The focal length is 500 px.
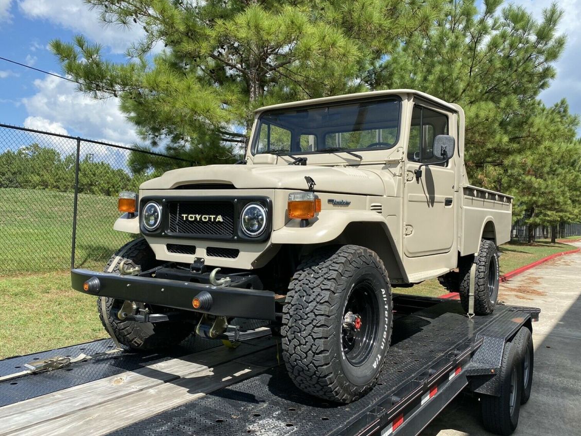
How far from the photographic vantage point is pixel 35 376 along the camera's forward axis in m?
2.83

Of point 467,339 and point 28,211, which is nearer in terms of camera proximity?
point 467,339

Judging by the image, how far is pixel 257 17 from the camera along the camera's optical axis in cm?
679

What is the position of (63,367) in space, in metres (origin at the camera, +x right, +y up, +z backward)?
(-1.38, -0.91, -3.00)

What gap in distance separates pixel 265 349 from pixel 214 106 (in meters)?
4.43

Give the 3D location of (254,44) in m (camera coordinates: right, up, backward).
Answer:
(-0.54, 2.57, -7.30)

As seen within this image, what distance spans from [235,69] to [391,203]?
6084mm

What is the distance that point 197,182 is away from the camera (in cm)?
302

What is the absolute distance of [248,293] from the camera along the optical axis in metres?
2.44

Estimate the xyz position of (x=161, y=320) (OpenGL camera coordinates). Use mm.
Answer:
(-774, -614, -2966)

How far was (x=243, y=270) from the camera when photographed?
3.12 meters

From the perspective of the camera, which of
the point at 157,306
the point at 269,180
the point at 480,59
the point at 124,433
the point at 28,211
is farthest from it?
the point at 480,59

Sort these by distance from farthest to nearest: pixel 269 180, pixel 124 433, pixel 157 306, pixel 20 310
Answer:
pixel 20 310, pixel 157 306, pixel 269 180, pixel 124 433

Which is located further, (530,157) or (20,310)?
(530,157)

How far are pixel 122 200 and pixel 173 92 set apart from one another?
4131 mm

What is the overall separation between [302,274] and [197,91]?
5.26 meters

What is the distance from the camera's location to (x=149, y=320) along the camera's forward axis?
9.62 feet

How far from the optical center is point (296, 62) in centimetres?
821

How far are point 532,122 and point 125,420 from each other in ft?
44.1

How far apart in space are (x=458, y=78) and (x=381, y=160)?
959 centimetres

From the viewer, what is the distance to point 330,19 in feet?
26.0

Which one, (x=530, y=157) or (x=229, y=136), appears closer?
(x=229, y=136)

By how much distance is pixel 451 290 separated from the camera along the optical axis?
5.64 meters
